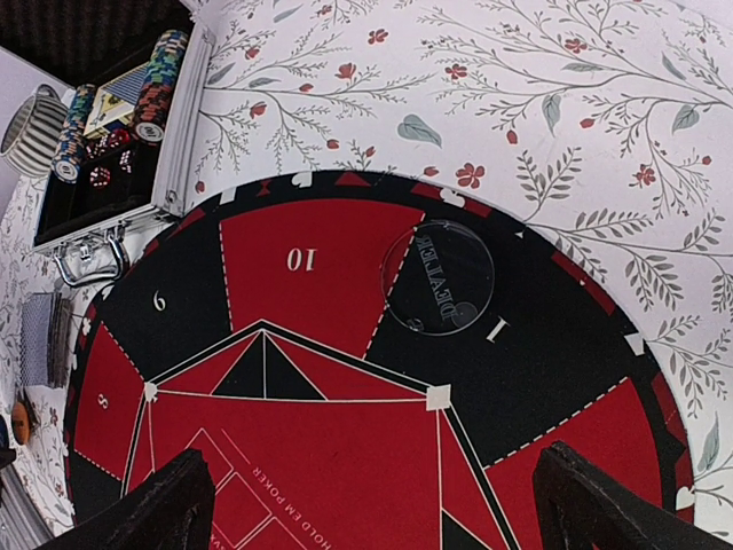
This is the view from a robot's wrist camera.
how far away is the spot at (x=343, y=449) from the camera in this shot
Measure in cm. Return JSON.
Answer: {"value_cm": 19.8}
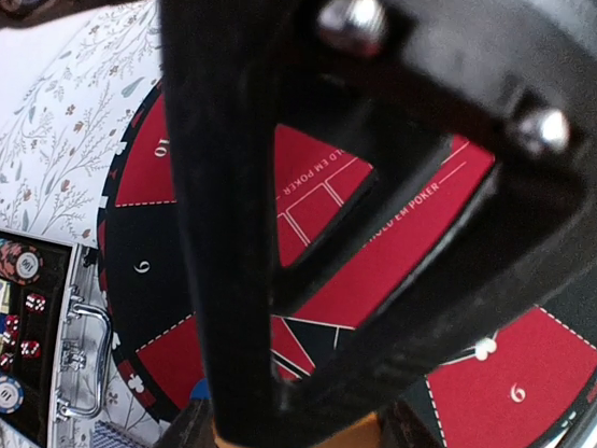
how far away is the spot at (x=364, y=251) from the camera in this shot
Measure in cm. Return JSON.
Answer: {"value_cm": 25.5}
